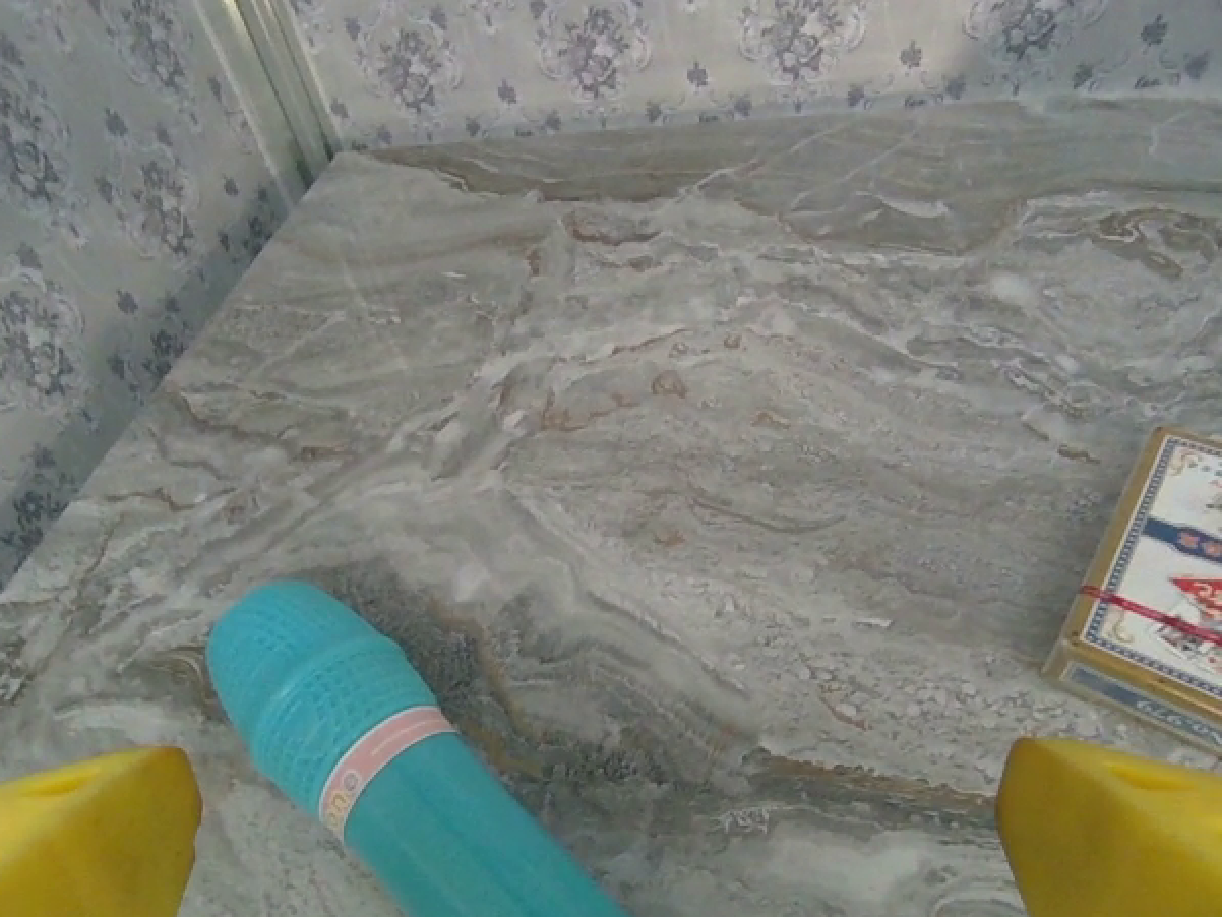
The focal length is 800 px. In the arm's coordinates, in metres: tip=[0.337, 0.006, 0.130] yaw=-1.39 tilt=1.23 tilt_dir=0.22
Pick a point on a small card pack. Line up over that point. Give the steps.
Small card pack: at (1151, 590)
Spot straight below the gripper: below the picture
Error right in the picture ≈ 0.131 m
Error up in the picture ≈ 0.082 m
Picture right, in the arm's axes = (cos(yaw), sin(yaw)) = (cos(-1.39), sin(-1.39)) = (0.180, -0.984)
Picture up, in the arm's axes = (-sin(yaw), cos(yaw)) = (0.984, 0.180)
Move = error right · picture right + error up · picture up = 0.131 · (0.180, -0.984) + 0.082 · (0.984, 0.180) = (0.104, -0.114) m
Target = tip + move = (0.337, 0.006) + (0.104, -0.114) = (0.441, -0.108) m
Distance to move = √(0.104² + (-0.114)²) = 0.154 m
Lined up before the move (within 0.02 m)? 0.154 ≥ 0.02, so no
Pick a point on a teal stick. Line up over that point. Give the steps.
Teal stick: at (411, 796)
Spot straight below the gripper: below the picture
Error right in the picture ≈ -0.050 m
Error up in the picture ≈ 0.036 m
Picture right, in the arm's axes = (cos(yaw), sin(yaw)) = (cos(-1.39), sin(-1.39)) = (0.180, -0.984)
Picture up, in the arm's axes = (-sin(yaw), cos(yaw)) = (0.984, 0.180)
Move = error right · picture right + error up · picture up = -0.050 · (0.180, -0.984) + 0.036 · (0.984, 0.180) = (0.026, 0.056) m
Target = tip + move = (0.337, 0.006) + (0.026, 0.056) = (0.363, 0.062) m
Distance to move = √(0.026² + 0.056²) = 0.062 m
Lined up before the move (within 0.02 m)? 0.062 ≥ 0.02, so no
